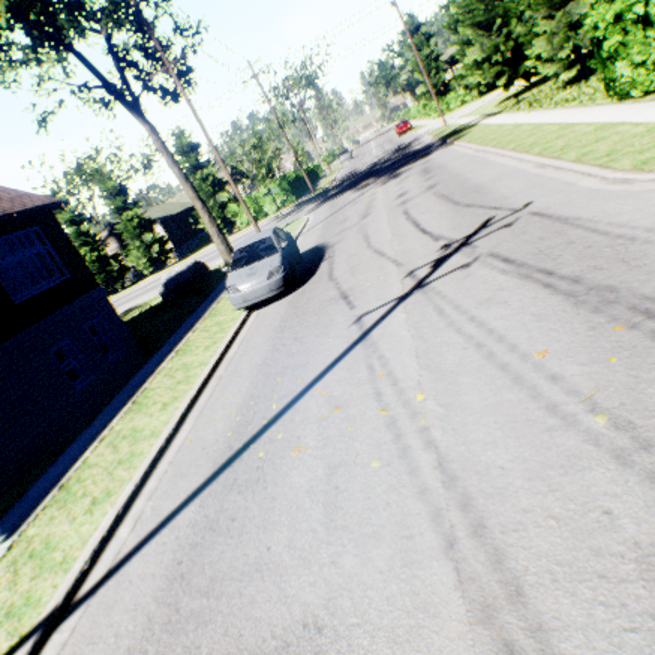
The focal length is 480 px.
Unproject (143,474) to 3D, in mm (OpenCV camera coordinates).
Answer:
(-2811, 2196, 7287)

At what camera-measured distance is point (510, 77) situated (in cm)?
3306

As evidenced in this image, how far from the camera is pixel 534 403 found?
15.9 feet

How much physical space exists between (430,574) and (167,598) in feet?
8.80

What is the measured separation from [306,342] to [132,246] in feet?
133

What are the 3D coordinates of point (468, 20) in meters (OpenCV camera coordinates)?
(9.16, -20.16, 30.51)

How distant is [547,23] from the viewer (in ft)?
75.5

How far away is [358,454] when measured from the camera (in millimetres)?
5410

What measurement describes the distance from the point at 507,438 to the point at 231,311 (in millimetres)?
11013

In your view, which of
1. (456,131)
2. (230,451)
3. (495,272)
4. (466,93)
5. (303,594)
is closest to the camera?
(303,594)

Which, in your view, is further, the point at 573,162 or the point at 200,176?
the point at 200,176

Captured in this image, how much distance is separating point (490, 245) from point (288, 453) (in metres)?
5.78

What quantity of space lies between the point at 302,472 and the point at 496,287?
414 centimetres

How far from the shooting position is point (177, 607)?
4636 millimetres

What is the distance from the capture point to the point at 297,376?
8057mm

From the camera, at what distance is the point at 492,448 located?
457 centimetres

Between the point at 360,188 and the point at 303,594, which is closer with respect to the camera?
the point at 303,594

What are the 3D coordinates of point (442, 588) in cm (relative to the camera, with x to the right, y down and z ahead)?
(80, 182, 361)

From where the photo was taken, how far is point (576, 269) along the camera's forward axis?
685 cm

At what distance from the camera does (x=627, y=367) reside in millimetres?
4690

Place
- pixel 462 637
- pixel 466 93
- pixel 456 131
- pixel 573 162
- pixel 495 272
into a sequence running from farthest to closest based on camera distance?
pixel 466 93
pixel 456 131
pixel 573 162
pixel 495 272
pixel 462 637

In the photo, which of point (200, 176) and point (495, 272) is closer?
point (495, 272)

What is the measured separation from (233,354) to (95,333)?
35.1 ft
